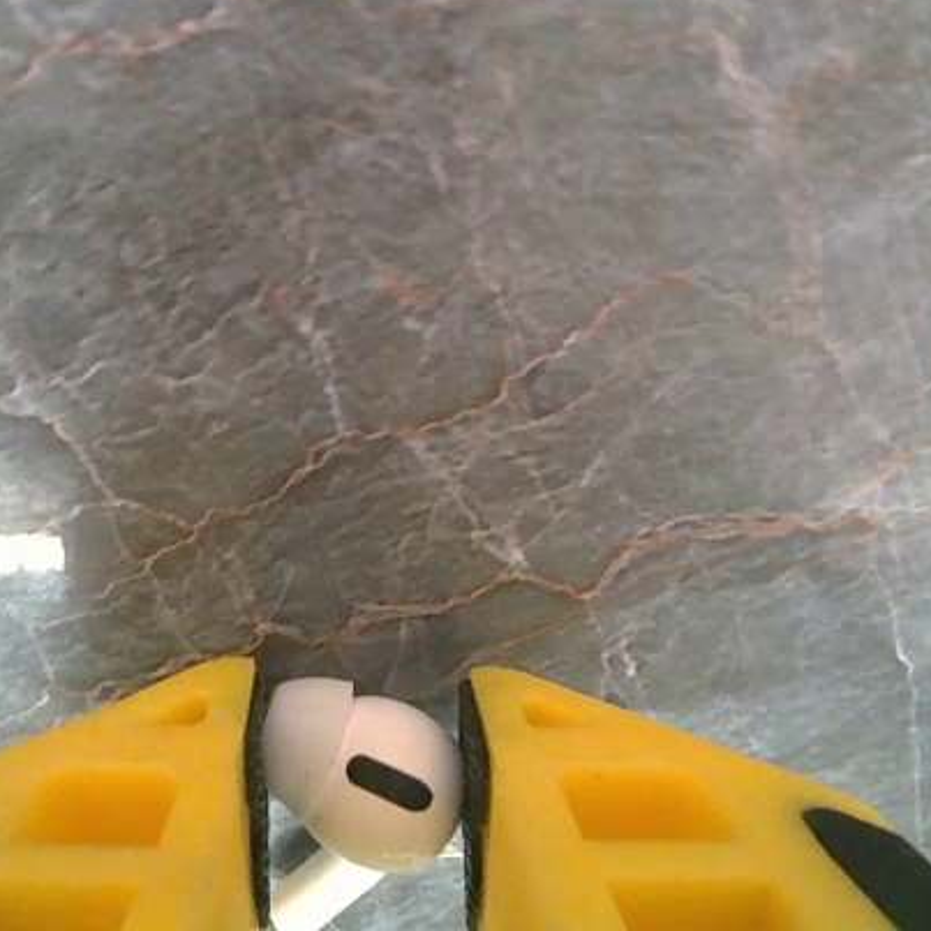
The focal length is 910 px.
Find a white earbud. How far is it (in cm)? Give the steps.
Pixel: (361, 770)
Endpoints: (282, 805), (458, 805)
Size in the image = 458 - 282 = 176 px
Physical size: about 1.7 cm
Depth = focal length * physical size / size in the image = 910 * 1.7 / 176 = 8.8 cm
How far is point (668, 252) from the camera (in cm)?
8.2
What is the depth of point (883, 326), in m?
0.086
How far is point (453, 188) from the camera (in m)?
0.079
